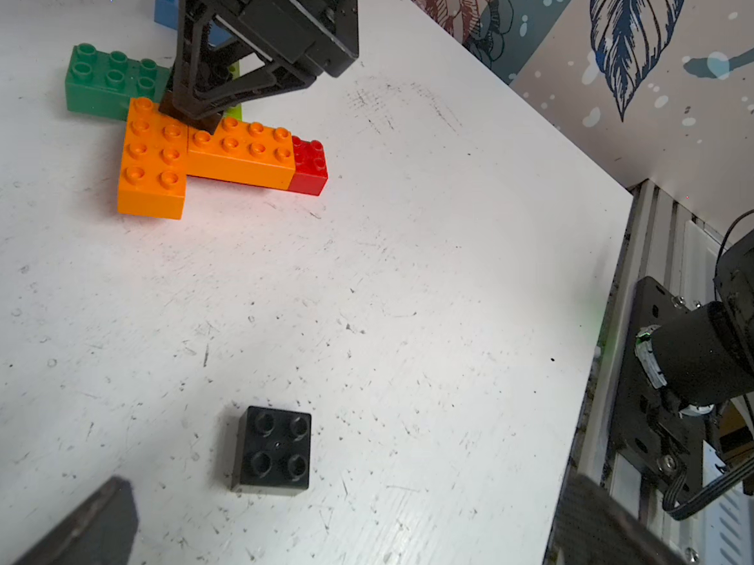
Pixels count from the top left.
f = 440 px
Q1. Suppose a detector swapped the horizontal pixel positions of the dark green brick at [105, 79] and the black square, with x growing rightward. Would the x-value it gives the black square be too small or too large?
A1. too small

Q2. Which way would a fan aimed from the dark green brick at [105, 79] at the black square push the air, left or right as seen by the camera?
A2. right

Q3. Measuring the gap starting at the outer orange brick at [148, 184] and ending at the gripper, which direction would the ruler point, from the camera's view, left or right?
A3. right

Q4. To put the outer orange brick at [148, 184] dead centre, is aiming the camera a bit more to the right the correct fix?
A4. no

